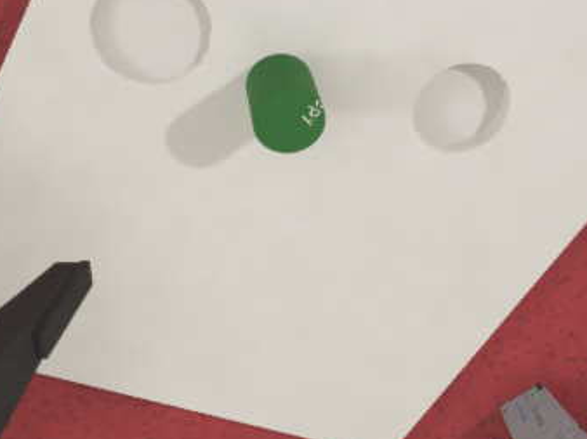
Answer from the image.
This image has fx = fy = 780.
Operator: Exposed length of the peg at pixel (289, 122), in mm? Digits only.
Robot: 23
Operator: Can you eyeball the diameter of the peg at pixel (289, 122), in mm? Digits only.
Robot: 20
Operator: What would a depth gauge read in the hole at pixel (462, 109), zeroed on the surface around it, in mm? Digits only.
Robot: 6
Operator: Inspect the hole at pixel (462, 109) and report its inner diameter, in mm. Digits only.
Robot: 33
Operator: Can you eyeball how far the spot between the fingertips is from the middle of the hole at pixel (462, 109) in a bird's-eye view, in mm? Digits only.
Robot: 63
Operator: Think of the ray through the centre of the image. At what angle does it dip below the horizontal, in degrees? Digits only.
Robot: 53
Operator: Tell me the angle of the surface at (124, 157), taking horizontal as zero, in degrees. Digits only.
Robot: 0
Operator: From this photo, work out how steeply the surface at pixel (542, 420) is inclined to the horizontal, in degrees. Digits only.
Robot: 90
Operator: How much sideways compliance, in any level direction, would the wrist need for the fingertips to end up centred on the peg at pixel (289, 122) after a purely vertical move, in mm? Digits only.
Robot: 15
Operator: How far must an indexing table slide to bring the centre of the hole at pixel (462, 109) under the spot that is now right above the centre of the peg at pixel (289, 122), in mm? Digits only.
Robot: 60
